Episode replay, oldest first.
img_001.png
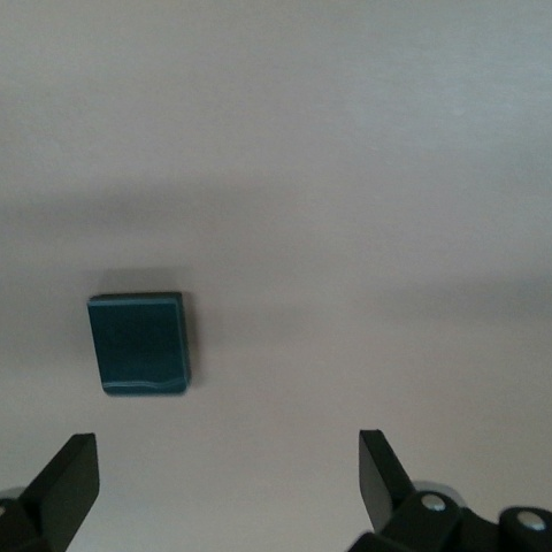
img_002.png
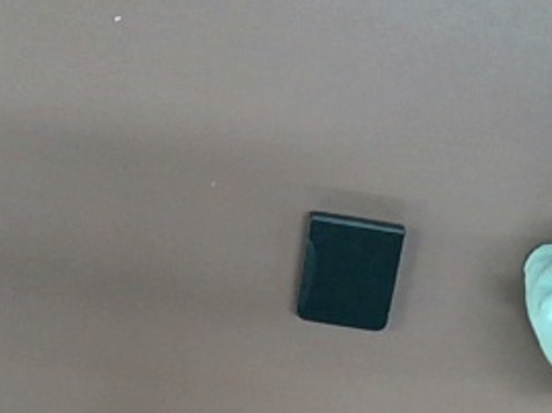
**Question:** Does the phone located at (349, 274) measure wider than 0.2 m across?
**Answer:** nope

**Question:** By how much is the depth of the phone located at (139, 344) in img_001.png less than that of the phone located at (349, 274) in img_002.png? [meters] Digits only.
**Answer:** 0.268

